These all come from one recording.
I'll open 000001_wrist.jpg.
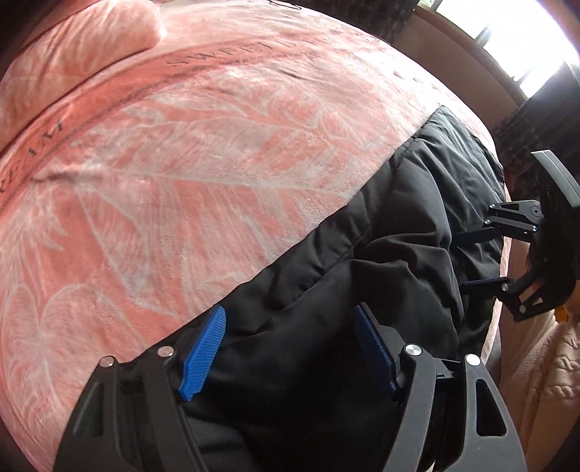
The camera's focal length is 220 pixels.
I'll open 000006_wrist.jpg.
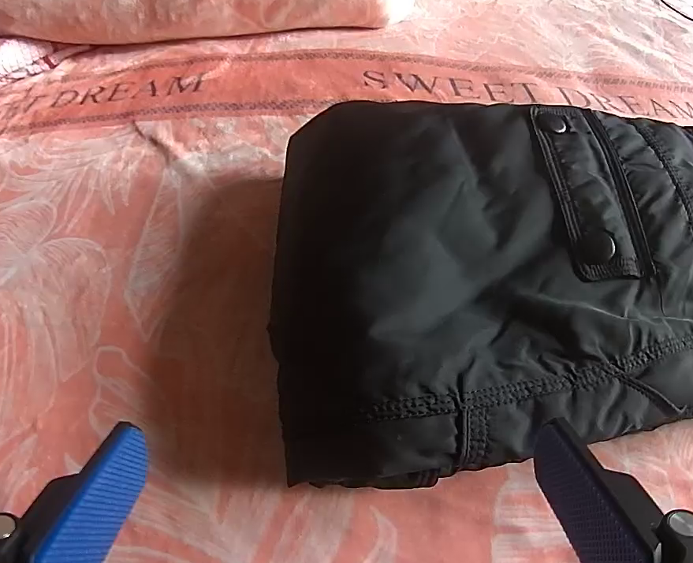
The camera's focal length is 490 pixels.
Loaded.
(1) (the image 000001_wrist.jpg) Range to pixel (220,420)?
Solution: It's about 10.0 centimetres away.
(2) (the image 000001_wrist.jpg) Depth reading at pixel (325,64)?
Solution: Roughly 28.2 centimetres from the viewpoint.
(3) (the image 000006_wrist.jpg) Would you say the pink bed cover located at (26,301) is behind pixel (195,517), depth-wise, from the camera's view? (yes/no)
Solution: yes
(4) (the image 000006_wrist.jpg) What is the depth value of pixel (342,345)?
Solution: Estimated at 19.4 centimetres.
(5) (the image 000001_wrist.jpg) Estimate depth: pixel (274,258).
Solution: It's roughly 15.0 centimetres from the lens.
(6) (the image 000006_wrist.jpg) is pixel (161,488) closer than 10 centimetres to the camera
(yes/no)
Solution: no
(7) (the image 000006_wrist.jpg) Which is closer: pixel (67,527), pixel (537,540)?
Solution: Pixel (67,527), I think.
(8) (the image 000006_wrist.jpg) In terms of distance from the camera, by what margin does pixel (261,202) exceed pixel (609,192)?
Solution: Pixel (261,202) sits 11.7 centimetres further back.
